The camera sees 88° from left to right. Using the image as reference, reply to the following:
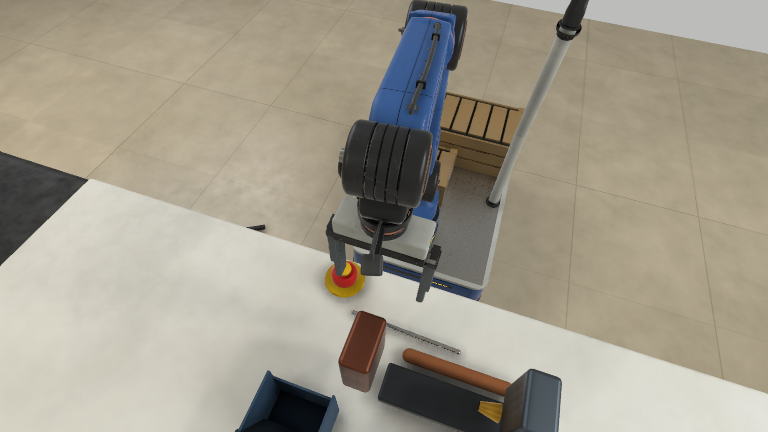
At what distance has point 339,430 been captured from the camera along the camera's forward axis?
2.383ft

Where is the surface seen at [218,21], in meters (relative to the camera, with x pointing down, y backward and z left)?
(-1.427, -2.952, 1.214)

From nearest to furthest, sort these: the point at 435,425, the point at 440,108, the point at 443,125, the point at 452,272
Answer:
the point at 435,425 < the point at 440,108 < the point at 452,272 < the point at 443,125

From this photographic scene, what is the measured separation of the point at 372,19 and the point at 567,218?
6.806 feet

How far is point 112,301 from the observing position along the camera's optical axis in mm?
855

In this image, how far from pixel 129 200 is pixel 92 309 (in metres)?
0.290

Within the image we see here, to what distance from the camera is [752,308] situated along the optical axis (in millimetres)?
1748

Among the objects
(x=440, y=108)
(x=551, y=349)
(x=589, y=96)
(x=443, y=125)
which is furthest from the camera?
(x=589, y=96)

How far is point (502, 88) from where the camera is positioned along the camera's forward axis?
2.594m

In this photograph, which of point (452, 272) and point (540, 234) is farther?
point (540, 234)

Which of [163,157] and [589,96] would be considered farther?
[589,96]

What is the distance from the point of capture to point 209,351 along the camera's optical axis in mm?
800

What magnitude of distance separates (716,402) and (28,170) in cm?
197.1

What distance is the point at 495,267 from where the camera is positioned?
1826mm

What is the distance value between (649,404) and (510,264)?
42.54 inches

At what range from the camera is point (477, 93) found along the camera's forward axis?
2.556 metres

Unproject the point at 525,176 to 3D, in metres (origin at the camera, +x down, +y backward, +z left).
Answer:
(-0.212, -2.156, -0.758)

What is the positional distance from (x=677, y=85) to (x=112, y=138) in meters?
3.506

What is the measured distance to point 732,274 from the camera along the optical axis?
184.4 cm

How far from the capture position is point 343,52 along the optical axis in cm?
277.3

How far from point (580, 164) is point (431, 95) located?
2036 millimetres

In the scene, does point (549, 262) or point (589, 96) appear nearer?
point (549, 262)

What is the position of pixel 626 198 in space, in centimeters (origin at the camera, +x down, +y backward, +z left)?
(-9.1, -208.8, -125.8)
